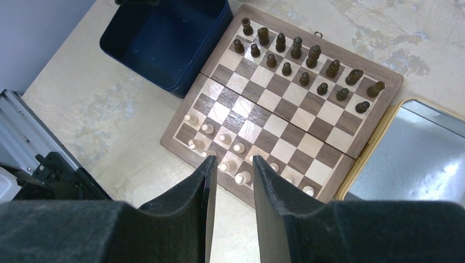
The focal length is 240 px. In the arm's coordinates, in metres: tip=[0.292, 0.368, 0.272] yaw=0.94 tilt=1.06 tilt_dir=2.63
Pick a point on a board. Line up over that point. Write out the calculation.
Board: at (327, 117)
Going straight down, the gripper lands at: (268, 167)
Error right in the picture ≈ 0.094 m
Error up in the picture ≈ 0.075 m
Picture right, in the arm's axes = (cos(yaw), sin(yaw)) = (cos(0.94), sin(0.94)) = (0.590, 0.808)
Picture up, in the arm's axes = (-sin(yaw), cos(yaw)) = (-0.808, 0.590)
Move = error right × picture right + error up × picture up = 0.094 × (0.590, 0.808) + 0.075 × (-0.808, 0.590) = (-0.005, 0.120) m
Goal = tip + move = (0.292, 0.368) + (-0.005, 0.120) = (0.287, 0.488) m
Length of the move = √((-0.005)² + 0.120²) = 0.120 m
Lined up to begin with (within 0.02 m)? 0.120 ≥ 0.02, so no
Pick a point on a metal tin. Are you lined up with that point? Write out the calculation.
Metal tin: at (409, 168)
Going straight down, the gripper lands at: (268, 167)
Error right in the picture ≈ 0.213 m
Error up in the picture ≈ -0.003 m
Picture right, in the arm's axes = (cos(yaw), sin(yaw)) = (cos(0.94), sin(0.94)) = (0.590, 0.808)
Picture up, in the arm's axes = (-sin(yaw), cos(yaw)) = (-0.808, 0.590)
Move = error right × picture right + error up × picture up = 0.213 × (0.590, 0.808) + (-0.003) × (-0.808, 0.590) = (0.128, 0.170) m
Goal = tip + move = (0.292, 0.368) + (0.128, 0.170) = (0.420, 0.538) m
Length of the move = √(0.128² + 0.170²) = 0.213 m
Lined up (within 0.02 m)? 0.213 ≥ 0.02, so no
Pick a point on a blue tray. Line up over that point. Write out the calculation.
Blue tray: at (160, 38)
Going straight down, the gripper lands at: (268, 167)
Error right in the picture ≈ -0.200 m
Error up in the picture ≈ 0.249 m
Picture right, in the arm's axes = (cos(yaw), sin(yaw)) = (cos(0.94), sin(0.94)) = (0.590, 0.808)
Picture up, in the arm's axes = (-sin(yaw), cos(yaw)) = (-0.808, 0.590)
Move = error right × picture right + error up × picture up = -0.200 × (0.590, 0.808) + 0.249 × (-0.808, 0.590) = (-0.319, -0.015) m
Goal = tip + move = (0.292, 0.368) + (-0.319, -0.015) = (-0.027, 0.353) m
Length of the move = √((-0.319)² + (-0.015)²) = 0.319 m
Lined up to begin with (within 0.02 m)? 0.319 ≥ 0.02, so no
